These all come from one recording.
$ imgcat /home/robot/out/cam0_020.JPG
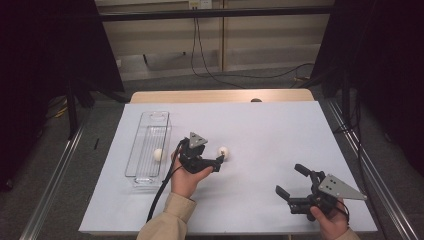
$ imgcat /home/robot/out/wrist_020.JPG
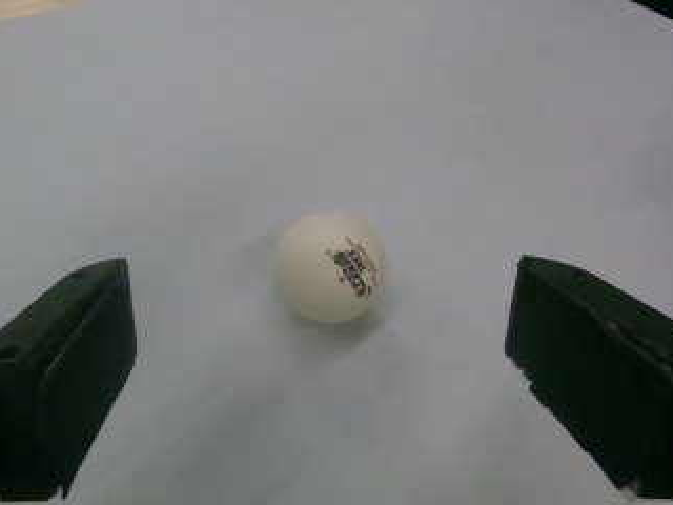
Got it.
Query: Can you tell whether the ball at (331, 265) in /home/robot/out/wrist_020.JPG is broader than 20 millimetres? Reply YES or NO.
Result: YES
